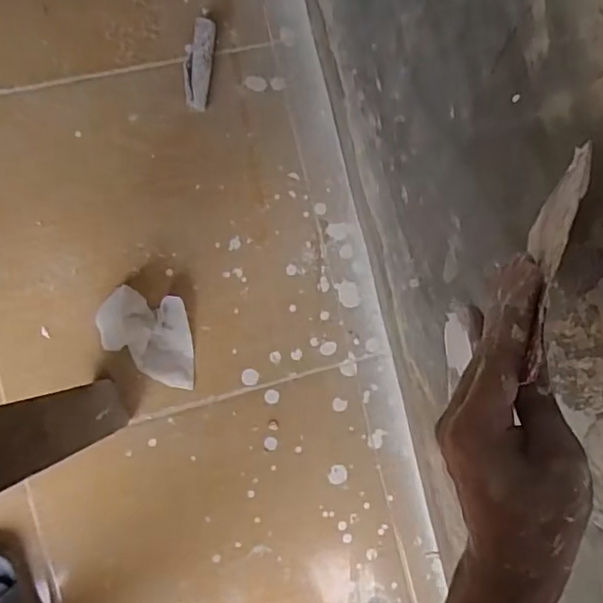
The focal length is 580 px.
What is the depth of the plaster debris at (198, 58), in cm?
68.8
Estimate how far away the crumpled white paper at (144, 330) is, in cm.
67.6
